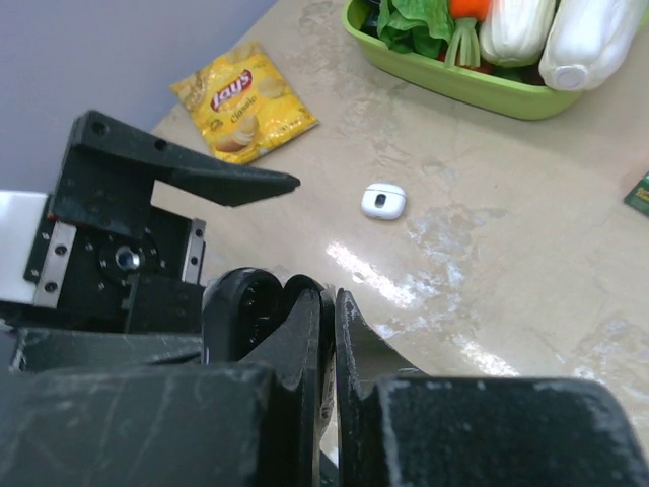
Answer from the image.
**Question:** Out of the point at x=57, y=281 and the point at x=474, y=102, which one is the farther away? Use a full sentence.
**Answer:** Measured from the camera, the farther of the point at x=57, y=281 and the point at x=474, y=102 is the point at x=474, y=102.

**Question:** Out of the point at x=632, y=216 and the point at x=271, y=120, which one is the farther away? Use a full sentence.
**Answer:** Measured from the camera, the farther of the point at x=632, y=216 and the point at x=271, y=120 is the point at x=271, y=120.

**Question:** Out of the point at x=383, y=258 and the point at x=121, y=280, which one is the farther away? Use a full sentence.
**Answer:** Measured from the camera, the farther of the point at x=383, y=258 and the point at x=121, y=280 is the point at x=383, y=258.

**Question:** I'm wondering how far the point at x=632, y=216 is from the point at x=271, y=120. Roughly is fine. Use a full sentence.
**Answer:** The direct distance between the point at x=271, y=120 and the point at x=632, y=216 works out to 47 cm.

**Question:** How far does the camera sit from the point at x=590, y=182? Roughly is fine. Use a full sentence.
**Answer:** The camera sees the point at x=590, y=182 at a depth of 45 cm.

